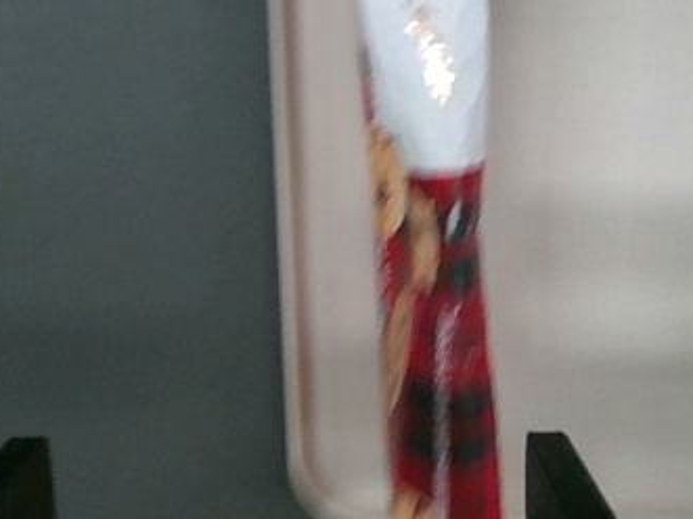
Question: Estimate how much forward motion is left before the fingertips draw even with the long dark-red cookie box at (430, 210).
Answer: 94 mm

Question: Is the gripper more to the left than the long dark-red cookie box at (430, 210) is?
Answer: yes

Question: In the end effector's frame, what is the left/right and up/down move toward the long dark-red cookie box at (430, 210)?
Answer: right: 40 mm, then up: 27 mm

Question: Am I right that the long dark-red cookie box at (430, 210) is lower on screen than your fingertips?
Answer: no

